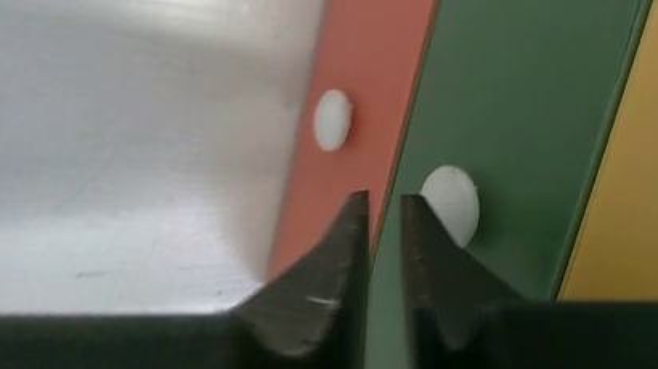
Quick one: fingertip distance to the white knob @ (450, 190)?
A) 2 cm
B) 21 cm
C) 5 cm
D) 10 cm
A
